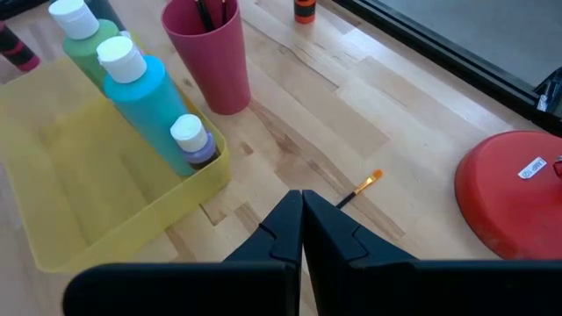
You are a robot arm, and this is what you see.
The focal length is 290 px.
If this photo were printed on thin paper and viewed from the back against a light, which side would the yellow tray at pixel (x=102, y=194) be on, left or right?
Right
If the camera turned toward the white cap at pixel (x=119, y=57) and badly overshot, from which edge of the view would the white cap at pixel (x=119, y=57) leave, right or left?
Right
